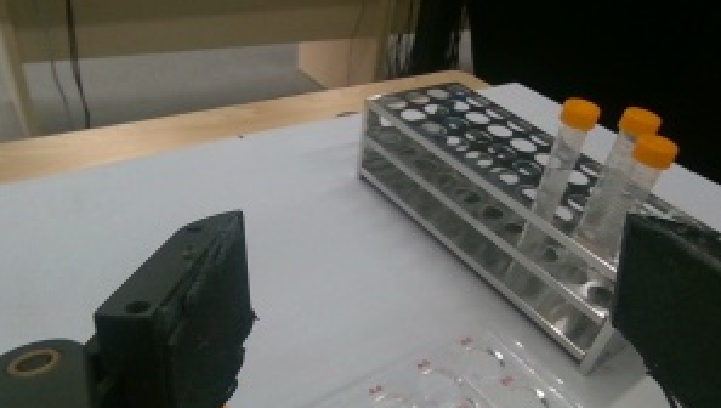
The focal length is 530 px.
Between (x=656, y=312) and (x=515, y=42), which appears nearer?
(x=656, y=312)

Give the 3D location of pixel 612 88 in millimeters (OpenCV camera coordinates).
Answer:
(593, -270, 1231)

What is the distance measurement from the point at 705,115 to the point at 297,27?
1205 mm

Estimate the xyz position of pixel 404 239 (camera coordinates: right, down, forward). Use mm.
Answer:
(33, 27, 394)

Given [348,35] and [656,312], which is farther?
[348,35]

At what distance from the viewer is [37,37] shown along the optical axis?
4.593 ft

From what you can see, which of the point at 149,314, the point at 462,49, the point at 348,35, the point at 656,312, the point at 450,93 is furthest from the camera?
the point at 348,35

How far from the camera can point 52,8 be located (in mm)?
1375

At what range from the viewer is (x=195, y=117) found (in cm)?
55.4

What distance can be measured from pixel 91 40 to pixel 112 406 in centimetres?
163.0

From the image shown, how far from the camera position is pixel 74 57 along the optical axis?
145.0 cm

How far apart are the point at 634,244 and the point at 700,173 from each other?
3.930 ft

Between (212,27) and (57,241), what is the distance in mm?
1408

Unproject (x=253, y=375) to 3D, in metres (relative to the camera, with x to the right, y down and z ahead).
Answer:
(-0.057, 0.092, 0.278)

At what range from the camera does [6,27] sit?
1362 millimetres

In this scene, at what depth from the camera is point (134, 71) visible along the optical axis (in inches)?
88.27

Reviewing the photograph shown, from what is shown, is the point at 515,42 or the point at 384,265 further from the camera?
the point at 515,42

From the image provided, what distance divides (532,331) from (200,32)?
1530mm

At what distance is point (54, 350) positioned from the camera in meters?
0.065

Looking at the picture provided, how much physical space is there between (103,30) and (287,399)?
1480 millimetres

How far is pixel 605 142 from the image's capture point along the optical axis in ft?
1.930

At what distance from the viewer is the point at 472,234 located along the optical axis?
36.9 centimetres

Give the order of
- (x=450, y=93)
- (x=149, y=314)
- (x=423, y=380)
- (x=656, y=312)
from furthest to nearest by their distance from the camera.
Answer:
(x=450, y=93) > (x=423, y=380) > (x=656, y=312) > (x=149, y=314)
